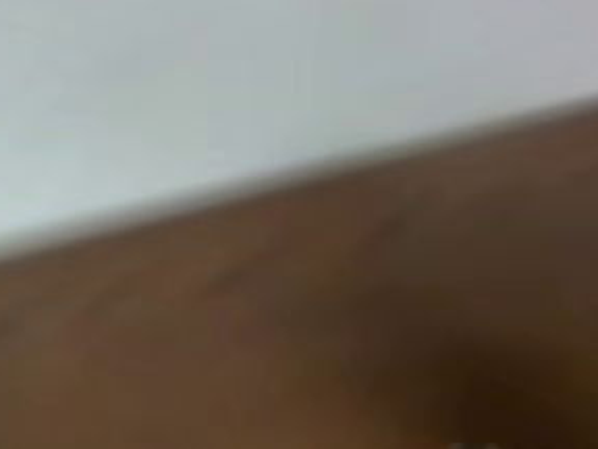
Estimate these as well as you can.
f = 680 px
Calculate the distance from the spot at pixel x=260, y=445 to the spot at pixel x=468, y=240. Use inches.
~8.4 inches

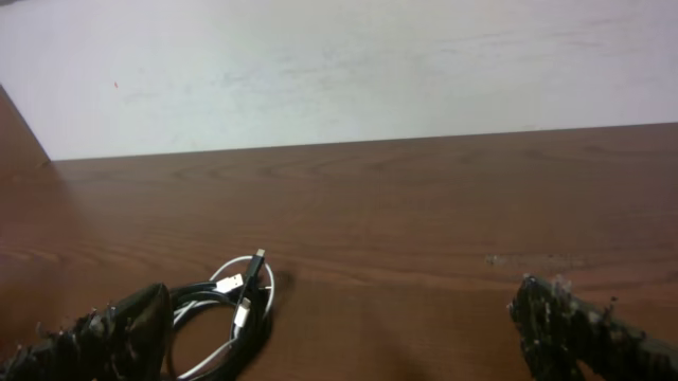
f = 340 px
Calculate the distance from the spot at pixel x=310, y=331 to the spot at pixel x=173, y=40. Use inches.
~23.7 inches

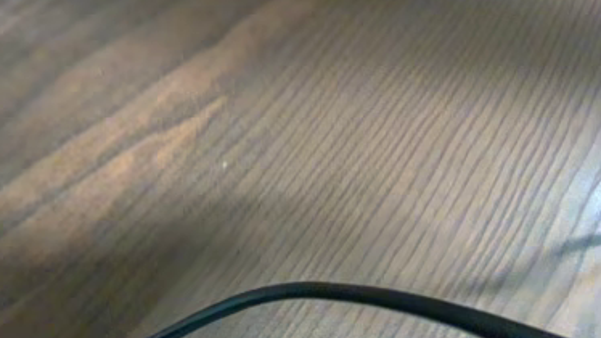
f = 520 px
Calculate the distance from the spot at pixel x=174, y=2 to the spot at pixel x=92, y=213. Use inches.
~4.1 inches

